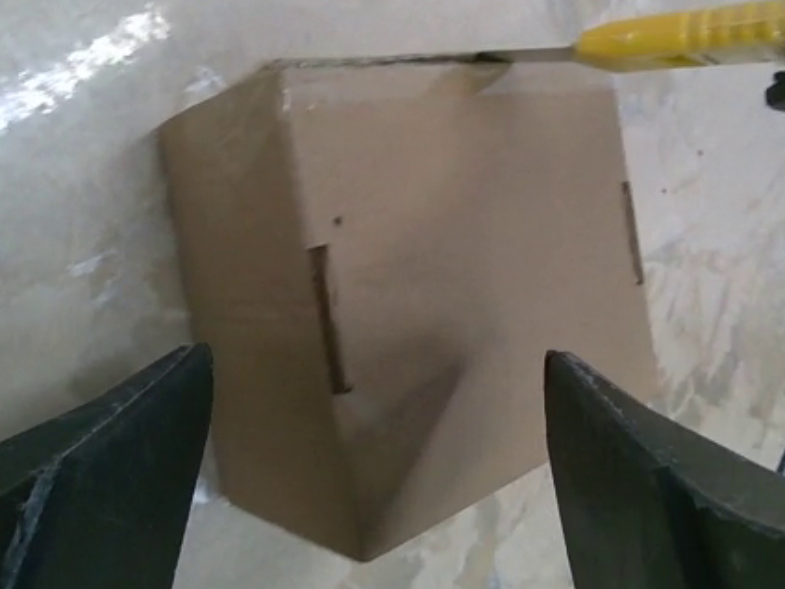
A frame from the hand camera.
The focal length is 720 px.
<question>Which side of the fingers is the box at x=400, y=230 on, and how far over? Answer in a sentence.</question>
<answer>It's 0.5cm to the right.</answer>
<question>If the gripper moves 5.6cm in the direction it points, is it still short of the box at x=400, y=230, or not? Reply YES or NO.</question>
<answer>NO.</answer>
